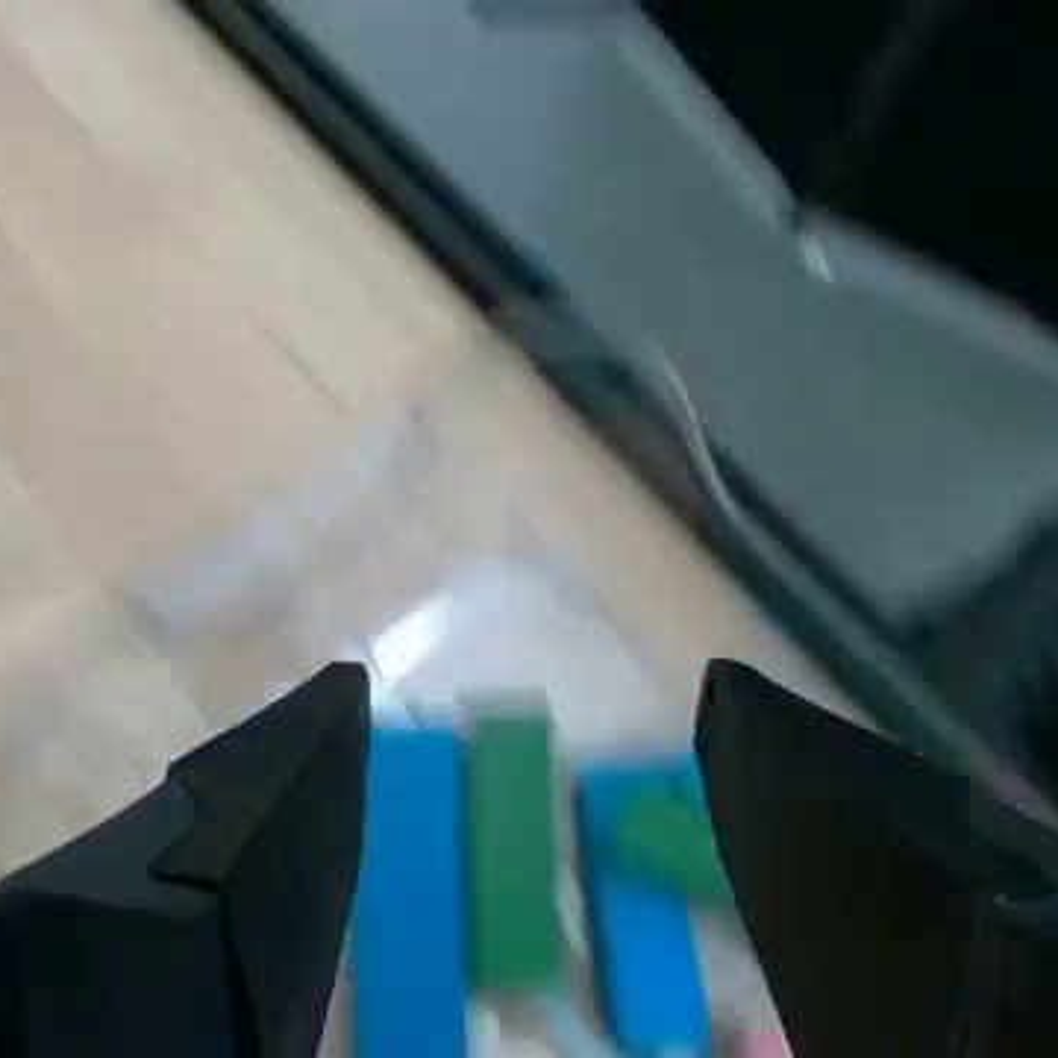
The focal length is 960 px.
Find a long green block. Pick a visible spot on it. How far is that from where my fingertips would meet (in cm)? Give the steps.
Where the fingertips would meet: at (553, 696), depth ≈ 10.9 cm
Long green block: at (515, 953), depth ≈ 24.4 cm
Ahead = object depth - fingertip depth = 24.4 - 10.9 = 13.5 cm
Right of the fingertips ≈ 0.3 cm
Down from the fingertips ≈ 9.0 cm
Straight-line distance = √(ahead² + right² + down²) = √(13.5² + 0.3² + 9.0²) = 16.2 cm
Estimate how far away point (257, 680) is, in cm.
28.2
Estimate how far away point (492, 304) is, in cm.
33.1
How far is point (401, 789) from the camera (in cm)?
25.7
